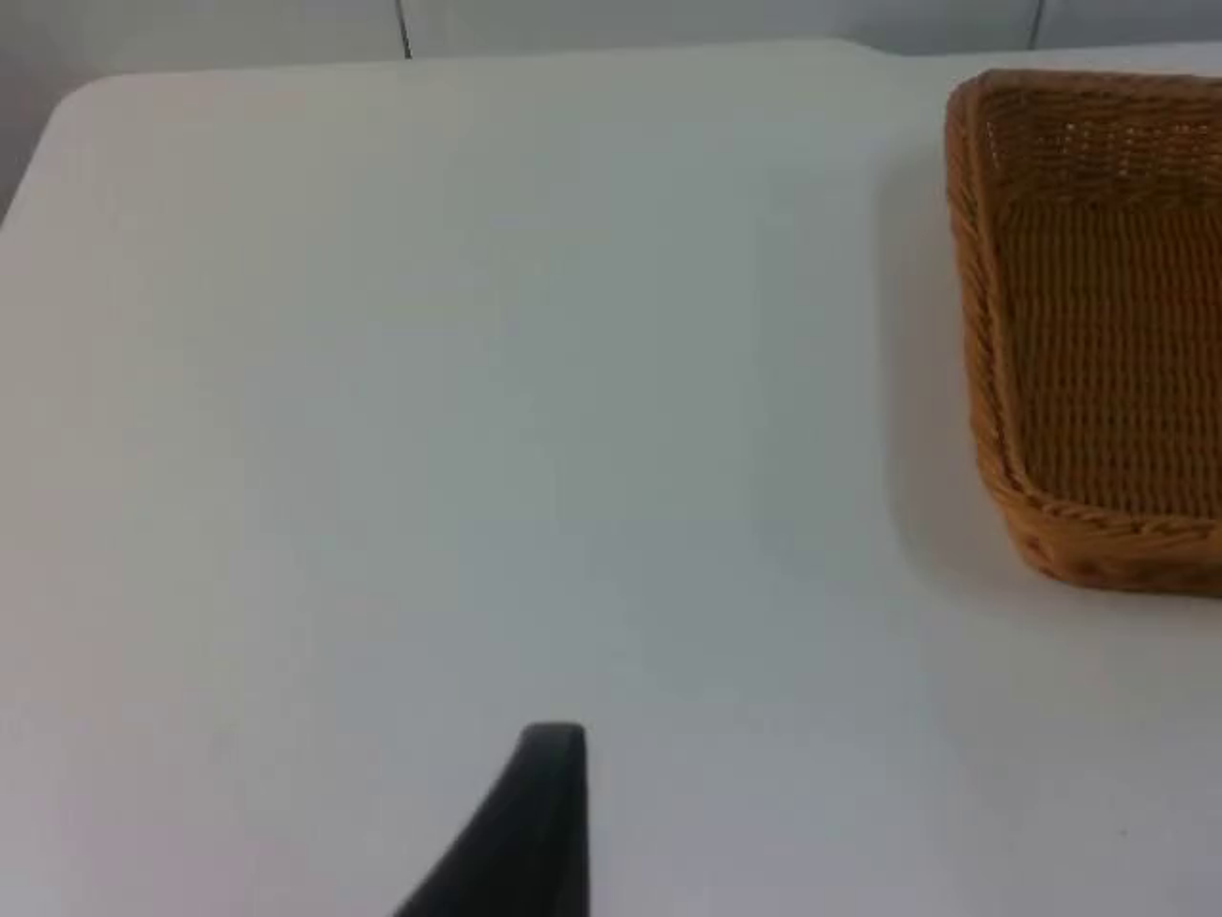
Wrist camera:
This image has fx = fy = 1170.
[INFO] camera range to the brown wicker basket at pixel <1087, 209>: 60.8 cm
